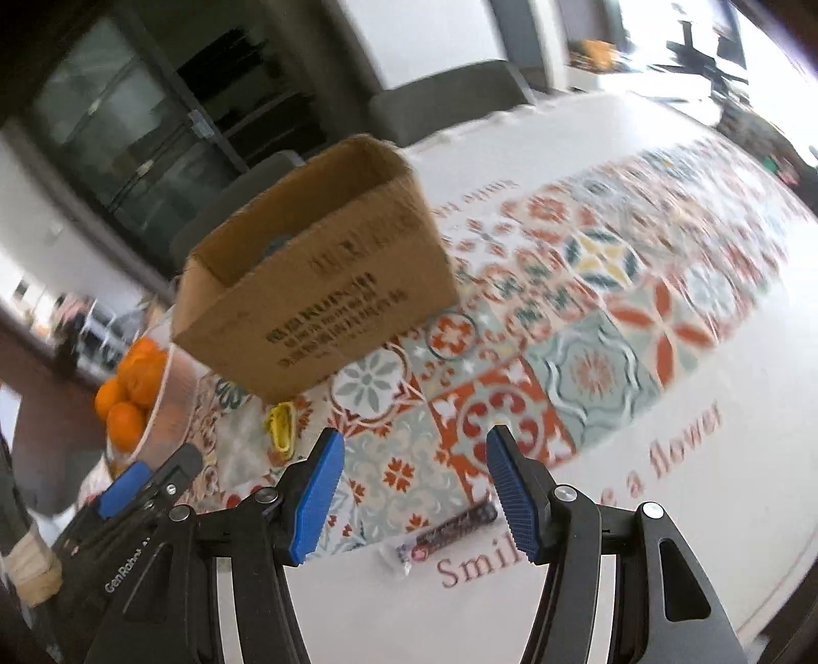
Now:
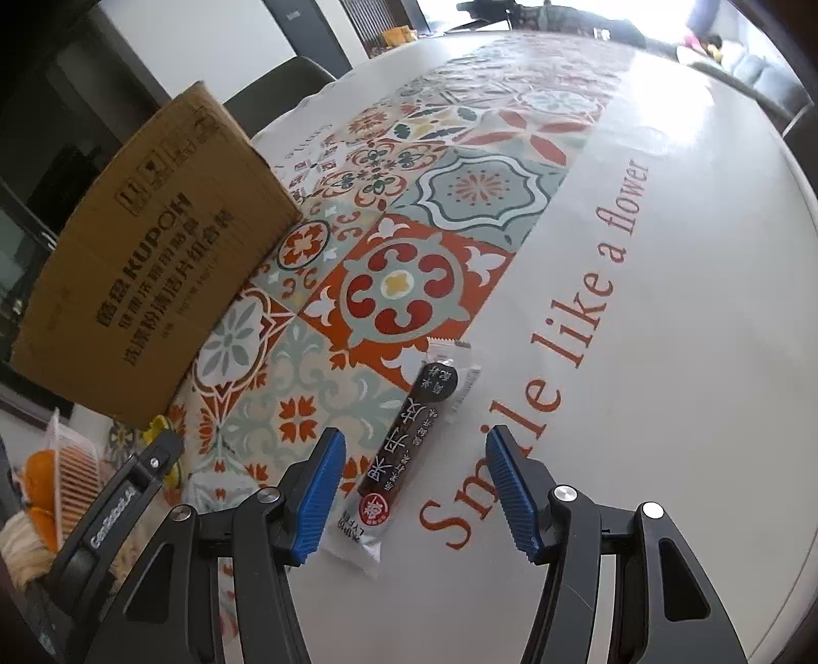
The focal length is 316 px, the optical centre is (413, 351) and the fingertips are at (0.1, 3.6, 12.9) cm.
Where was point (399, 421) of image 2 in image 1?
[457, 517]
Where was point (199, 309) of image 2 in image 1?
[351, 347]
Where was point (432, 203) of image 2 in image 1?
[556, 369]
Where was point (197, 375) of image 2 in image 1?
[332, 390]
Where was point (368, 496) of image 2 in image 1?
[420, 546]
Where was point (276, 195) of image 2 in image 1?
[445, 287]
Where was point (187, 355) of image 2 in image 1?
[328, 370]
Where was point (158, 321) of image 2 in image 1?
[316, 348]
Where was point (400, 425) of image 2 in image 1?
[457, 518]
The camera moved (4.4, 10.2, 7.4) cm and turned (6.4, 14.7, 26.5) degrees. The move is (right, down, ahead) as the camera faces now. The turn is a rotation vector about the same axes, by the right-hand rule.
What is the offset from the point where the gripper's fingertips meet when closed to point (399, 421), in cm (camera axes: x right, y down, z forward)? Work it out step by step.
Same point in image 1: (457, 517)
Lens distortion: too large to triangulate
Depth: about 12.4 cm
Right of the camera = (x - centre x) * depth / focal length = (399 - 413) * 12.4 / 316 = -0.5 cm
Down from the camera = (y - centre y) * depth / focal length = (421 - 351) * 12.4 / 316 = 2.7 cm
Offset = (right, down, depth) - fingertips = (-0.5, 2.7, 12.4) - (0.1, 3.6, 12.9) = (-0.6, -0.9, -0.5) cm
Between the fingers? yes
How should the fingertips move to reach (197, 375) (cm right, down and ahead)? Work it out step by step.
Same point in image 1: (332, 390)
Lens distortion: large, but it has little effect on this depth
Corrected for the turn = (332, 390) rotated by (-6.4, -14.7, -26.5) degrees = (276, 488)
Parallax in y = 488 - 375 = 113 px
Pixels from centre = 488 - 351 = 137 px
Depth = (focal length * move down - pixels from centre * move ahead) / parallax = (316 * 10.2 - 137 * 7.4) / 113 = (3223.2 - 1013.8) / 113 = 2209.4 / 113 = 19.6 cm
Right of the camera: about -16.2 cm
Down from the camera: about 1.8 cm
Offset = (right, down, depth) - fingertips = (-16.2, 1.8, 19.6) - (0.1, 3.6, 12.9) = (-16.3, -1.8, 6.7) cm
Between the fingers? no
